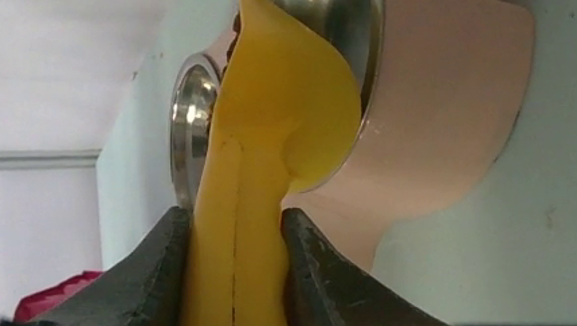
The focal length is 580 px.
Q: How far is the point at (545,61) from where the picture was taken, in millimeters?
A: about 204 millimetres
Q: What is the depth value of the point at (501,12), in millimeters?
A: about 204 millimetres
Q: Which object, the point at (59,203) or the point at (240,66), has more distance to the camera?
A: the point at (59,203)
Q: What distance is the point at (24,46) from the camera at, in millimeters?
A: about 712 millimetres
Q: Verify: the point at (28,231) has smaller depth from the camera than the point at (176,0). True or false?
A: false
